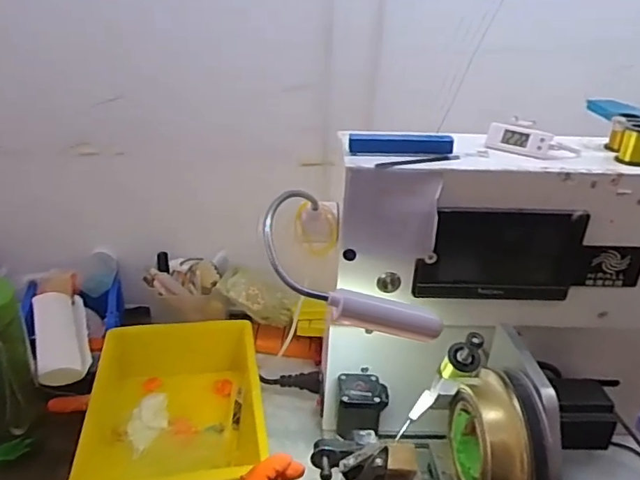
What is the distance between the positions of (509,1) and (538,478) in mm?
559

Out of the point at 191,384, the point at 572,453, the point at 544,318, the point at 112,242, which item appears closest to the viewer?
the point at 544,318

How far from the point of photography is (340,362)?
1.840 ft

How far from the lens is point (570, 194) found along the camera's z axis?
446mm

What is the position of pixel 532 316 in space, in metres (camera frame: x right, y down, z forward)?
(0.196, 0.071, 0.510)

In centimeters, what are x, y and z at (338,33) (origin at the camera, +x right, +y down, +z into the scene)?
(2.3, -25.9, 67.9)

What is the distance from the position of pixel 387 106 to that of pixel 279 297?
298 millimetres

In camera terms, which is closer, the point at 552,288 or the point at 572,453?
the point at 552,288

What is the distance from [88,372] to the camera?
24.06 inches

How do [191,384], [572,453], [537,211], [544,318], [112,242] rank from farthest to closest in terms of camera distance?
[112,242], [191,384], [572,453], [544,318], [537,211]

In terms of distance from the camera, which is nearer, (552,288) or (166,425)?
(552,288)

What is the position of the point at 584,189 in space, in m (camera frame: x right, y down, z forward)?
(0.213, -0.041, 0.447)

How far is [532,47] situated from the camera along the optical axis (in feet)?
2.310

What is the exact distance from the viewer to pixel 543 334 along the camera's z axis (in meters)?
0.596

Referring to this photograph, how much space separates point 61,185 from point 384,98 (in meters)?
0.440

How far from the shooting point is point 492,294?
48.3 cm

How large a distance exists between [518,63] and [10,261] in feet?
2.382

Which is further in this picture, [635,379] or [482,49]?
[482,49]

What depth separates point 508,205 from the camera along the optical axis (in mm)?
449

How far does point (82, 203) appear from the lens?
73.3 centimetres

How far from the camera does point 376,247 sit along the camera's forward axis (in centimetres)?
46.6

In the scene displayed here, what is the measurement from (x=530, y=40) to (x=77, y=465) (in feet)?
2.319

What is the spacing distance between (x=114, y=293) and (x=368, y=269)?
43.5 cm
